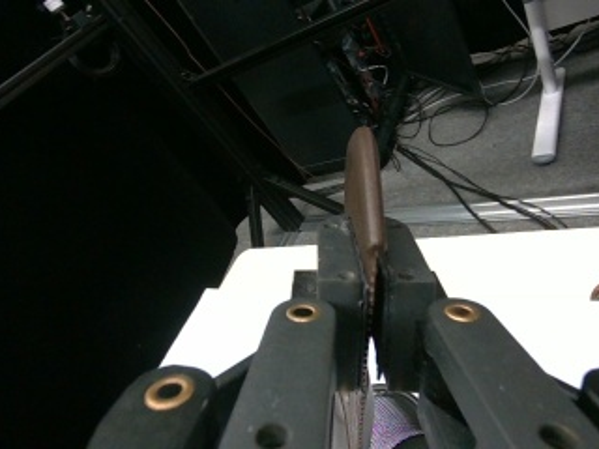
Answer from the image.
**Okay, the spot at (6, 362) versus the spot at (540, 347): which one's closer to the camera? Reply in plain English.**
That would be the spot at (540, 347).

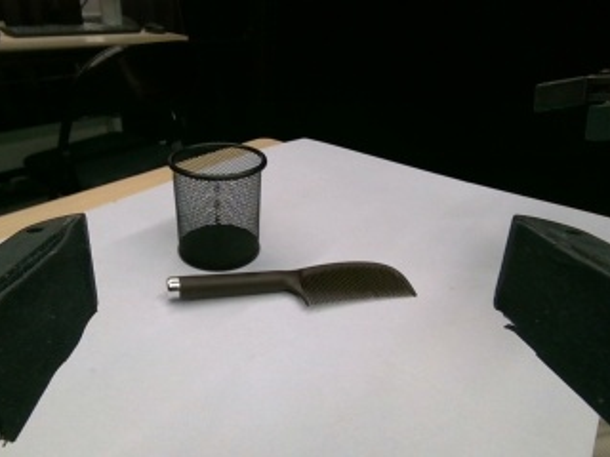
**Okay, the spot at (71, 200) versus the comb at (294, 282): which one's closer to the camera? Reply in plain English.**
That would be the comb at (294, 282).

